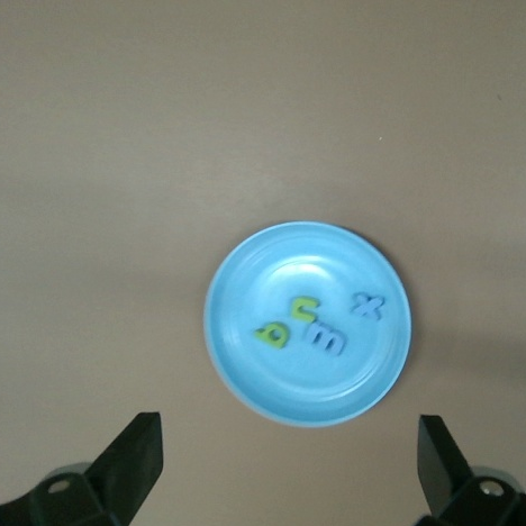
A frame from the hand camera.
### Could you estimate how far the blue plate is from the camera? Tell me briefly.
428mm, roughly.

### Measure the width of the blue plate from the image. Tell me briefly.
Maybe 199mm.

